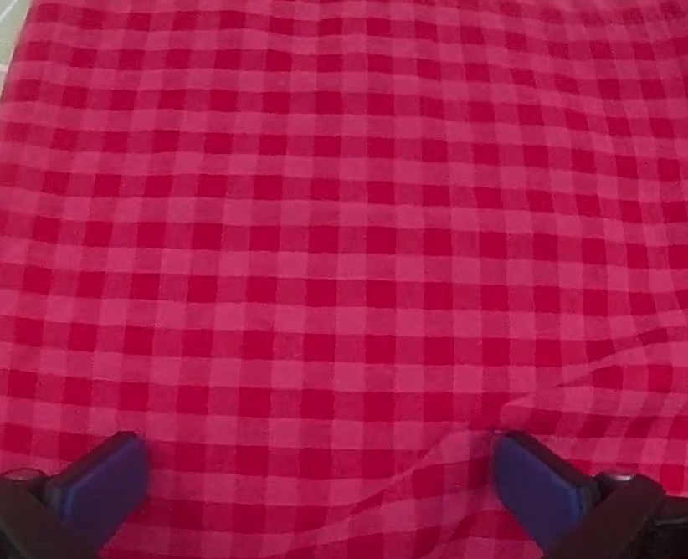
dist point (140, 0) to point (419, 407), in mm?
about 159 mm

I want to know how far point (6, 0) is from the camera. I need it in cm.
about 19.6 cm

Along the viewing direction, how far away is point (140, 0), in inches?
about 7.5 in

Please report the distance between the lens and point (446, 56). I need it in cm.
about 19.3 cm

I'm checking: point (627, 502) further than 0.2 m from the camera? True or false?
false

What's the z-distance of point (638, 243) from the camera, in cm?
about 17.8 cm

